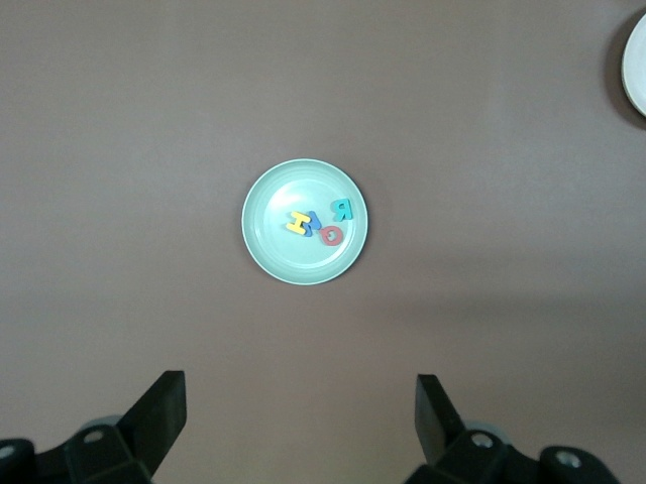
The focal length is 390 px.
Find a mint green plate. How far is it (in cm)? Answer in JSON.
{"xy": [299, 186], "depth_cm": 63.2}
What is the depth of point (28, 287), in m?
0.66
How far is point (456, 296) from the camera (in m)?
0.65
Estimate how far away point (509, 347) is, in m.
0.66
